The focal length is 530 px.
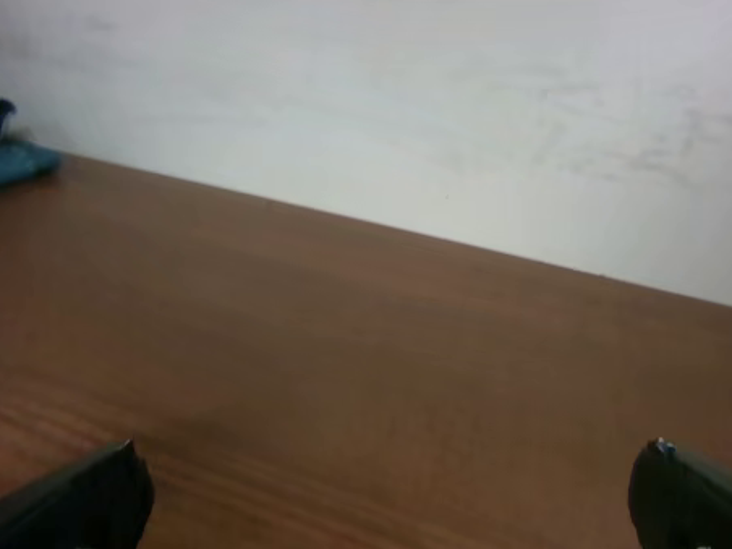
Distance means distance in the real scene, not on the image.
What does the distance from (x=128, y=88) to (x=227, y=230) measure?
0.823 feet

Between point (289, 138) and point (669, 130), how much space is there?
41.5 centimetres

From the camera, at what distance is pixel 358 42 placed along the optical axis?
564mm

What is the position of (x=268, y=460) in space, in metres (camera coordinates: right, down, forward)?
(-0.057, 0.110, 0.312)

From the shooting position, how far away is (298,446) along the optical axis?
32.4 cm

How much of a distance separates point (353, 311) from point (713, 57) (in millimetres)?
412

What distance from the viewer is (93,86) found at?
679mm

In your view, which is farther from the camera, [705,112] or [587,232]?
[587,232]

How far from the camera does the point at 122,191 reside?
2.098ft

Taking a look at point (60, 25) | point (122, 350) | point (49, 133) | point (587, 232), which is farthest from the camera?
point (49, 133)

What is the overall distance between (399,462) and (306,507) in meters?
0.065

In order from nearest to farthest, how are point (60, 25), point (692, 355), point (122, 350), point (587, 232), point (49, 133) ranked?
point (122, 350) < point (692, 355) < point (587, 232) < point (60, 25) < point (49, 133)

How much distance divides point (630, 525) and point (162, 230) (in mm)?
492

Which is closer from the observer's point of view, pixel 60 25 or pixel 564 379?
pixel 564 379

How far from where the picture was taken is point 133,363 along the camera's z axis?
37.4 centimetres

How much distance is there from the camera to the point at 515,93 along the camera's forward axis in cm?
54.0

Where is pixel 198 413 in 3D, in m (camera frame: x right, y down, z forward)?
(-0.106, 0.089, 0.338)

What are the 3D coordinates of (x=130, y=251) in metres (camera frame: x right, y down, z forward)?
(-0.226, -0.022, 0.514)

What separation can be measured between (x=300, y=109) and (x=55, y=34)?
331 millimetres

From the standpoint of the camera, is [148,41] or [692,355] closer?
[692,355]

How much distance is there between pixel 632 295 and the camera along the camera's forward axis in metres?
0.561

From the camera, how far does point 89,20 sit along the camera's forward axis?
25.29 inches

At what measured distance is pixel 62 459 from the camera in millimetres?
298
